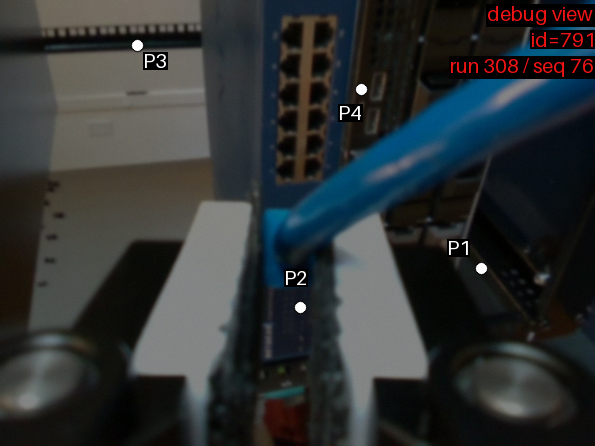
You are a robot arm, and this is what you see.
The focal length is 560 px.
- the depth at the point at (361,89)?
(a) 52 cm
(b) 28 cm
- b
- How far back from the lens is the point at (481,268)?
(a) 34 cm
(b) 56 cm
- b
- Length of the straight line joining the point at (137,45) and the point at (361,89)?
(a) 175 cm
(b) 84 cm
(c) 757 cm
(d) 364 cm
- b
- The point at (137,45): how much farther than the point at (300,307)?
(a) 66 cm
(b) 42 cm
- a
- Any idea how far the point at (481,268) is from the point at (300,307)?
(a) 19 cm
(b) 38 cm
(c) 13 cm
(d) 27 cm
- d
